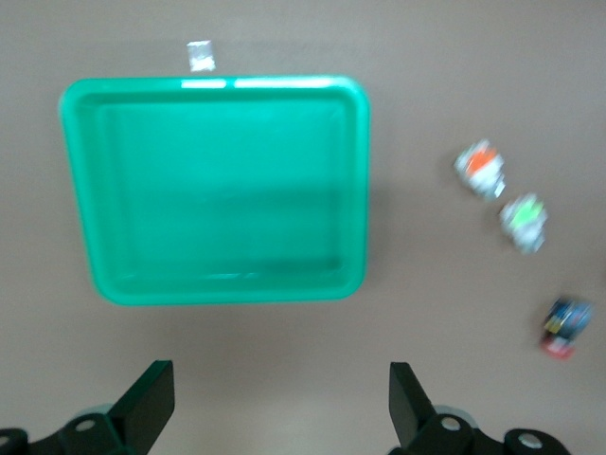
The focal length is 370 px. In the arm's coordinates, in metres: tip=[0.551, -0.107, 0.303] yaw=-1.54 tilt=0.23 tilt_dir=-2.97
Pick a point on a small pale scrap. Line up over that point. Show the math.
Small pale scrap: at (201, 56)
Where the gripper would land: (288, 204)
Error right in the picture ~ -0.092 m
Error up in the picture ~ 0.171 m
Picture right, in the arm's axes = (cos(yaw), sin(yaw)) = (cos(-1.54), sin(-1.54)) = (0.031, -1.000)
Picture up, in the arm's axes = (-sin(yaw), cos(yaw)) = (1.000, 0.031)
Move = error right * picture right + error up * picture up = -0.092 * (0.031, -1.000) + 0.171 * (1.000, 0.031) = (0.168, 0.097) m
New position = tip + move = (0.551, -0.107) + (0.168, 0.097) = (0.719, -0.010) m
Length of the move = sqrt(0.168**2 + 0.097**2) = 0.194 m
Lined up already (within 0.02 m)? 0.194 >= 0.02, so no
